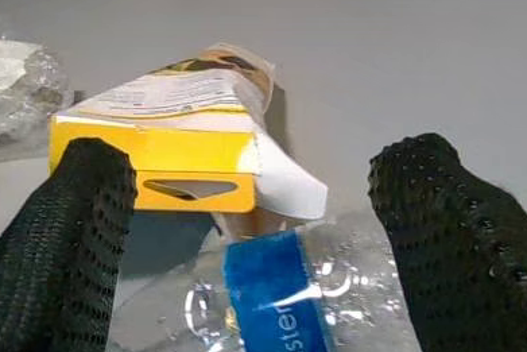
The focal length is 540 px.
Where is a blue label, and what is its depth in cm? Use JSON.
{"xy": [278, 312], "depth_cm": 15.3}
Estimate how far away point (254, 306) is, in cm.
15.4
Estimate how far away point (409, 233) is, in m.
0.09
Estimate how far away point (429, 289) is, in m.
0.08
